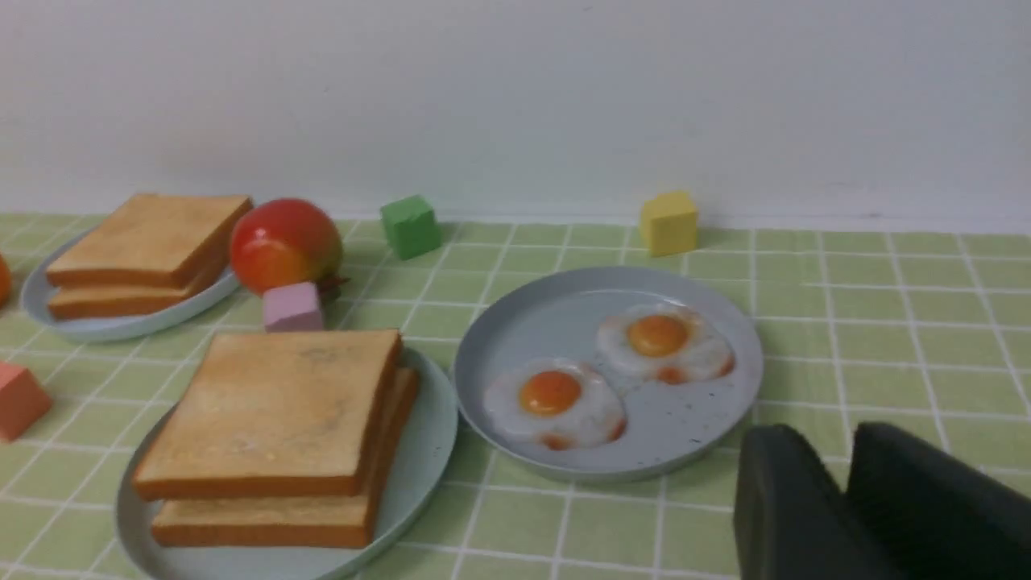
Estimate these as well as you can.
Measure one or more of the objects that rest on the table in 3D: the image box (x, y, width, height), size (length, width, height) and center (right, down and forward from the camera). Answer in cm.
1. gray plate: [453, 267, 310, 215]; [18.1, 17.3, 2.0]; [5.5, 4.3, 45.5] cm

